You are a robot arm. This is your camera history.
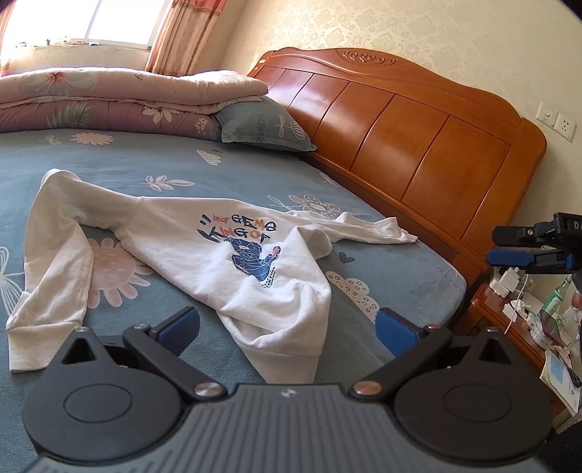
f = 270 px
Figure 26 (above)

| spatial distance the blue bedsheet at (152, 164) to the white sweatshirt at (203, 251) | 38.5cm |
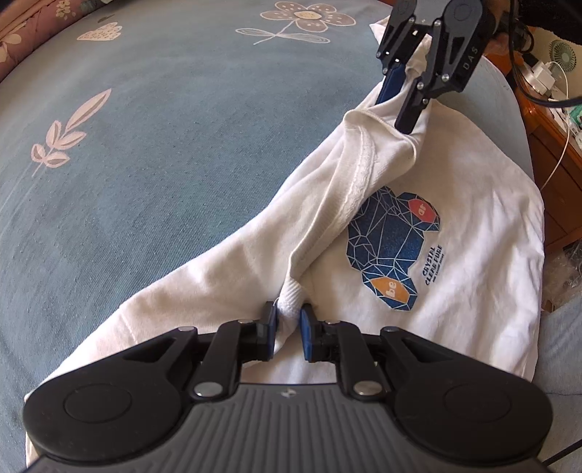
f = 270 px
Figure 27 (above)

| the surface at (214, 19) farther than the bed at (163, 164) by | 11.0cm |
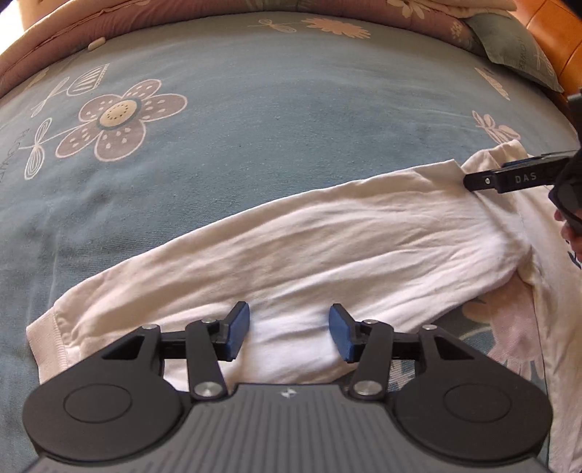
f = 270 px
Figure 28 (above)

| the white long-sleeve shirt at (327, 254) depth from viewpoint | 18.1cm |
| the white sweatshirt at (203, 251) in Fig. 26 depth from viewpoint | 37.8cm |
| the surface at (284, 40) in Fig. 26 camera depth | 152.5cm |
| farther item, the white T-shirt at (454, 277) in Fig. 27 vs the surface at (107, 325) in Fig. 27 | the white T-shirt at (454, 277) in Fig. 27 |
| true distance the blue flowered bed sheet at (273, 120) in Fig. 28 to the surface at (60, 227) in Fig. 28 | 22.8cm |
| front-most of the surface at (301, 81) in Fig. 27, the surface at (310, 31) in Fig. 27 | the surface at (301, 81) in Fig. 27 |
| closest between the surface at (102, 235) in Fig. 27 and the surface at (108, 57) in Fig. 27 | the surface at (102, 235) in Fig. 27 |
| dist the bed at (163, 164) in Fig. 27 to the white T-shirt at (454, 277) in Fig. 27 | 24.7cm |
